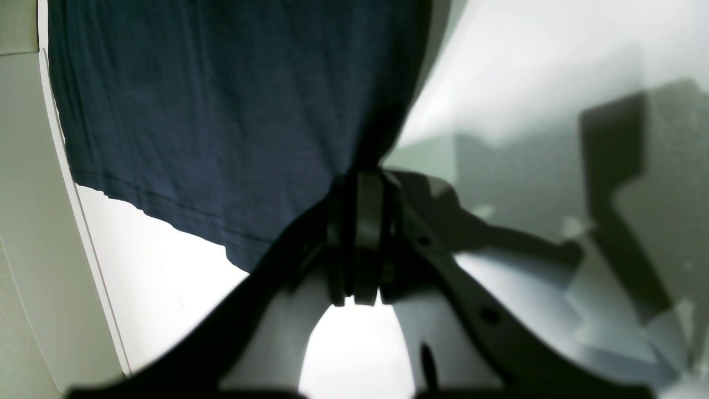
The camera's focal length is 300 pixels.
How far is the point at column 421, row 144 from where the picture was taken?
Roughly 10.8cm.
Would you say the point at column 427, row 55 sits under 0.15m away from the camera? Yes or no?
Yes.
